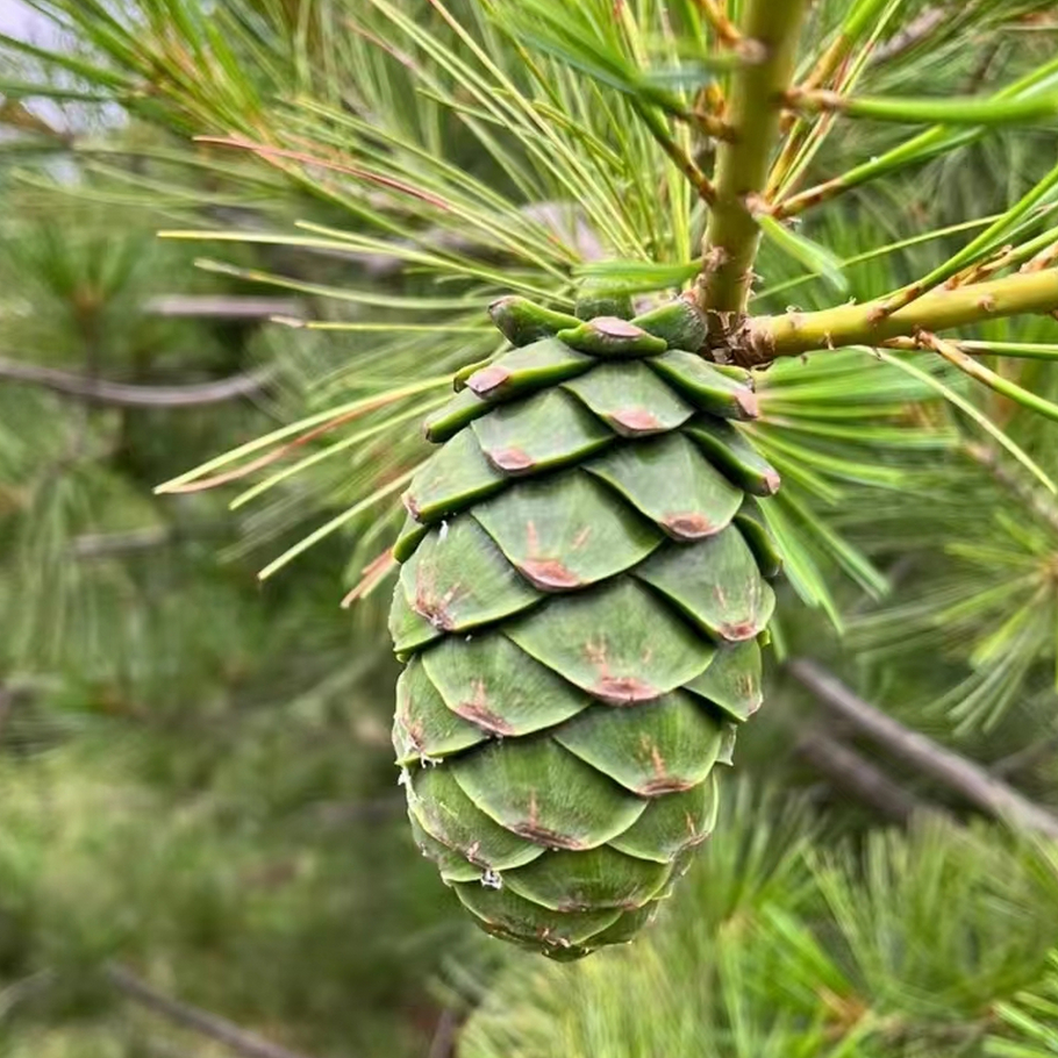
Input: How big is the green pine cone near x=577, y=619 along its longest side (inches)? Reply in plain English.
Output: 4.6 inches, roughly.
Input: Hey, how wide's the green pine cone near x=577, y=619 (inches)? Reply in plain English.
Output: roughly 2.6 inches
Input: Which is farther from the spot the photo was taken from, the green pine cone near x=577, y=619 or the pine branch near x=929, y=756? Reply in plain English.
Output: the pine branch
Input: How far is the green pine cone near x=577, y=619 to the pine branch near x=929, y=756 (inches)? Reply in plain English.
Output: The distance is about 12.1 inches.
